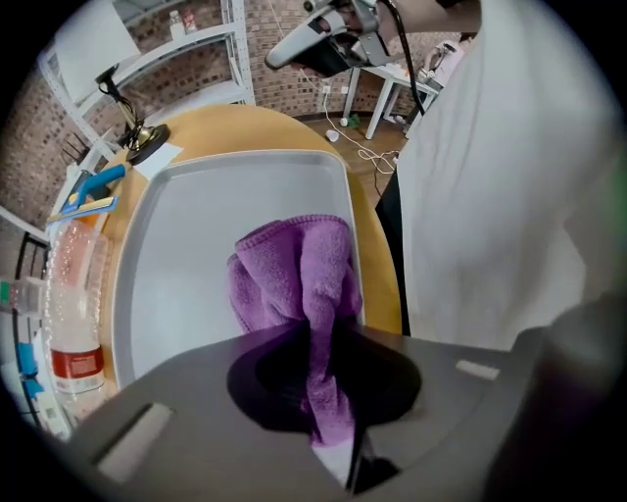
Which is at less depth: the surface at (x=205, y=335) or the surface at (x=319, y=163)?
The surface at (x=205, y=335).

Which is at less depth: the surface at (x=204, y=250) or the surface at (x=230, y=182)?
The surface at (x=204, y=250).

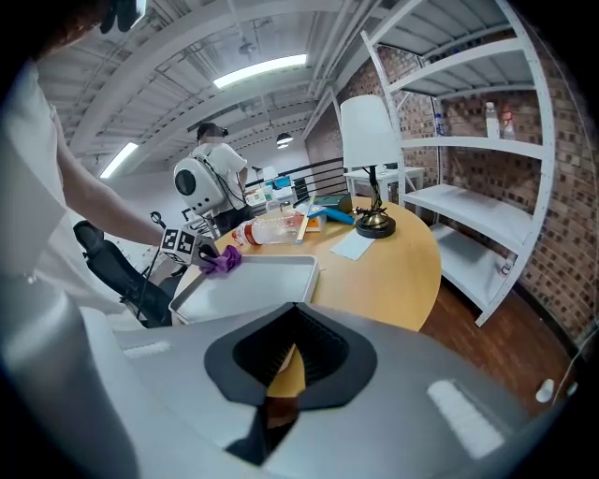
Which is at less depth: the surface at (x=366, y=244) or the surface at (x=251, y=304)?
The surface at (x=251, y=304).

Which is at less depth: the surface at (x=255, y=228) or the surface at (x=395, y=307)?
The surface at (x=395, y=307).

